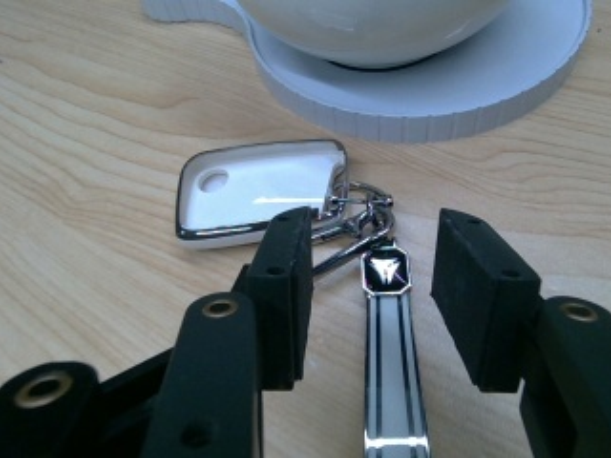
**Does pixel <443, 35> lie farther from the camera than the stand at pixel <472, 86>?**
no

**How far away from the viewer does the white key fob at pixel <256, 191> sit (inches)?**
6 in

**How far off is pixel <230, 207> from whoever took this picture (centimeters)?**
16 cm

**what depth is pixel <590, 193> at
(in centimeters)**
15 cm

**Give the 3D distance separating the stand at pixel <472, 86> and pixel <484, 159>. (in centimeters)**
3 cm

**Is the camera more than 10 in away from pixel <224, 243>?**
no

